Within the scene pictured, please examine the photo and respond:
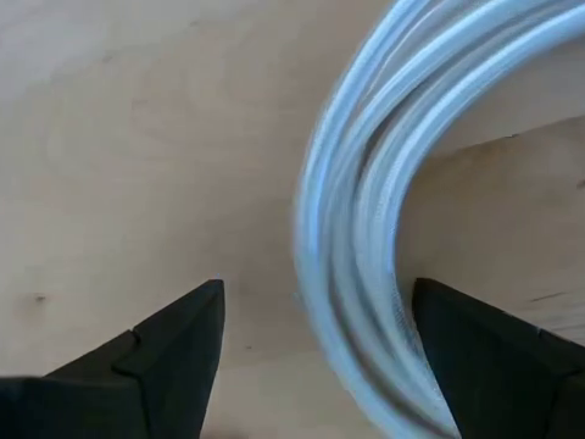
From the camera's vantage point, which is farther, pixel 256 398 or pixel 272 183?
pixel 256 398

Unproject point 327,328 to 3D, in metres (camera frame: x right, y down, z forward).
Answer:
(0.009, 0.029, 0.105)

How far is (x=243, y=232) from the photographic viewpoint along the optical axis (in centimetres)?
10.7

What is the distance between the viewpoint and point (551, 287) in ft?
0.331

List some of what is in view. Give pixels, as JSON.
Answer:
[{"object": "white cable", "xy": [377, 220]}]

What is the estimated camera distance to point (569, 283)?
0.100 metres

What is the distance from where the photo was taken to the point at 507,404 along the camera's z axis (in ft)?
0.229

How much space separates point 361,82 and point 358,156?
0.016m

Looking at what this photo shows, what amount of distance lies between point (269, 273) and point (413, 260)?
39 mm

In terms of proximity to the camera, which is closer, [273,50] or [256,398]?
[273,50]

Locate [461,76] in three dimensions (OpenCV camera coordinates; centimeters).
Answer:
(3.6, -3.1, 8.5)

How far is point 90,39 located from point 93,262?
0.062 metres

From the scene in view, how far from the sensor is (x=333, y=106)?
91 millimetres

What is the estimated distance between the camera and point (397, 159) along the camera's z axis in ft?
0.297

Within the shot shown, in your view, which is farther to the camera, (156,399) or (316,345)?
(316,345)

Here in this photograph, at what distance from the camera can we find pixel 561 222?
0.096 m

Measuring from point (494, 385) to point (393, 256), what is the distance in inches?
1.42

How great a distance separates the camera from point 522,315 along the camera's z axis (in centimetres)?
10.4
